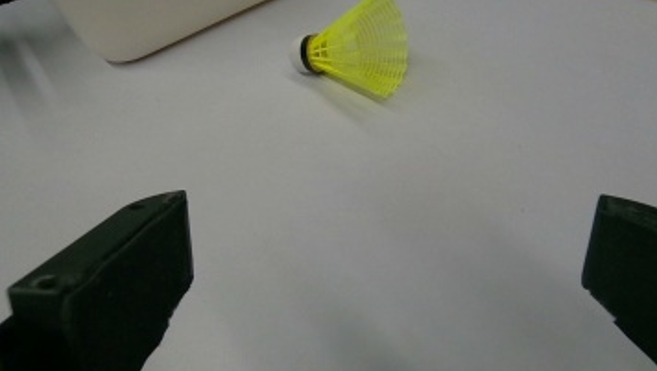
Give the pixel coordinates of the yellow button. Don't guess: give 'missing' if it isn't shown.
missing
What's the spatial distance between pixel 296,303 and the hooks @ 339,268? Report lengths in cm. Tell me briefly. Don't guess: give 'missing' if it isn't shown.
missing
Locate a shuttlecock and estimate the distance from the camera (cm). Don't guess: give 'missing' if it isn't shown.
358,47, 25.8 centimetres
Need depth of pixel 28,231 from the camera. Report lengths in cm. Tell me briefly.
About 23.6 centimetres from the camera.
